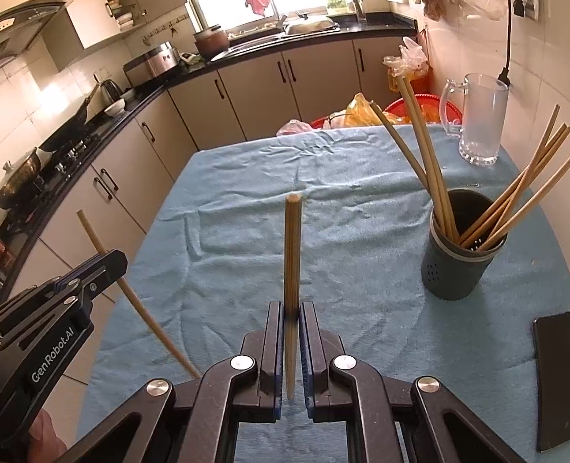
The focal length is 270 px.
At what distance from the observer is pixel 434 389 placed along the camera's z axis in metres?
0.057

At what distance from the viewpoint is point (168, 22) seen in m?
1.417

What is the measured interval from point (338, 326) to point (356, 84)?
1.358 m

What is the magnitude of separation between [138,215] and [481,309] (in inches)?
52.93

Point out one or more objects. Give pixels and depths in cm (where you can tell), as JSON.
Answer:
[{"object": "clear glass mug", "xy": [481, 120]}, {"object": "black phone", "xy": [555, 378]}, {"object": "dark grey utensil holder", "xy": [460, 256], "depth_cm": 20.3}]

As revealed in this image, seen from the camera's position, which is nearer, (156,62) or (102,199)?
(102,199)

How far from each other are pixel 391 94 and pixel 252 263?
1340 mm

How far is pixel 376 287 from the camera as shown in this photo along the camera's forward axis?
30.1 centimetres

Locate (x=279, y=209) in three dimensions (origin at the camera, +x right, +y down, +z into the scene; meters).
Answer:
(-0.008, -0.035, 0.425)

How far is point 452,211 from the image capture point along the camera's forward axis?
22.1 cm

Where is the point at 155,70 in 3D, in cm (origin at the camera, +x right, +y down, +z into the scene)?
(-75.6, -94.9, 124.9)

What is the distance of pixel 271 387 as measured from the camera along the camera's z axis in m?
0.068

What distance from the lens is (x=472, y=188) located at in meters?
0.350

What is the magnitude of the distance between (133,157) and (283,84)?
0.864m

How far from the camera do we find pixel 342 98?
133.5cm

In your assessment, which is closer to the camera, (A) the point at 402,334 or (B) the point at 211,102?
(A) the point at 402,334

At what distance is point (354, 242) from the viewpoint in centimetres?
34.9

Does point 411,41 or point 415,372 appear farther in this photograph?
point 411,41
